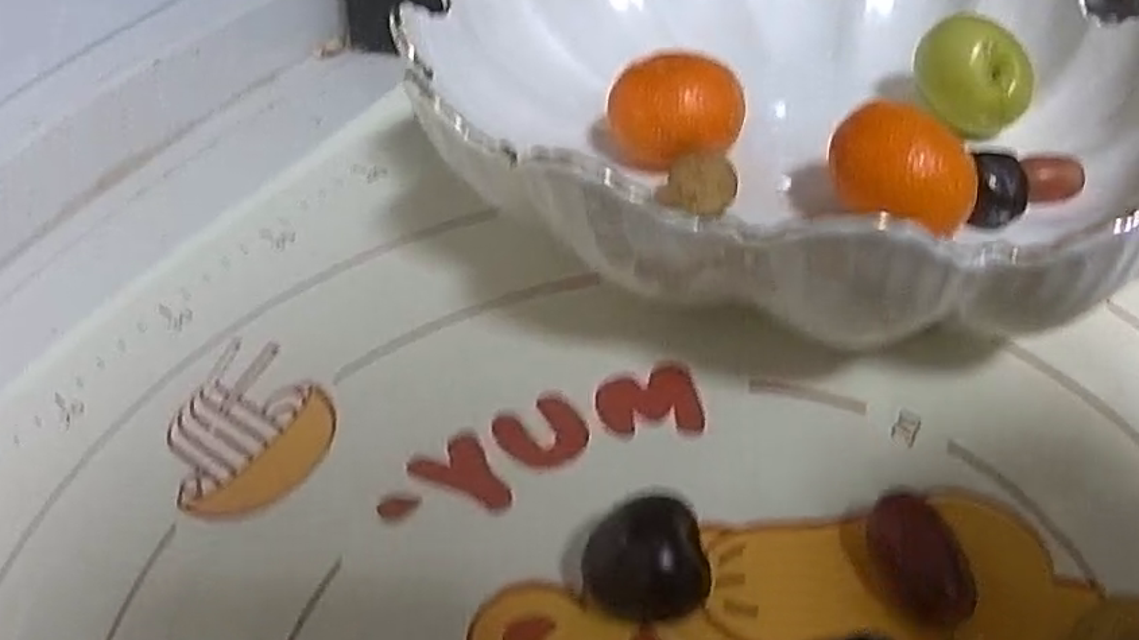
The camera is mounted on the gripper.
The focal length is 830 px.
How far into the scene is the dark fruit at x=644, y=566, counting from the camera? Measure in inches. 6.4 inches
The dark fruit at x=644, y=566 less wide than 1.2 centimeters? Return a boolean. false
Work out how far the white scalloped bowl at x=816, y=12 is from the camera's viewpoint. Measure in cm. 32.5 centimeters
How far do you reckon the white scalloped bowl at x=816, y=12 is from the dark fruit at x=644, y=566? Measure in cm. 29.5 centimeters
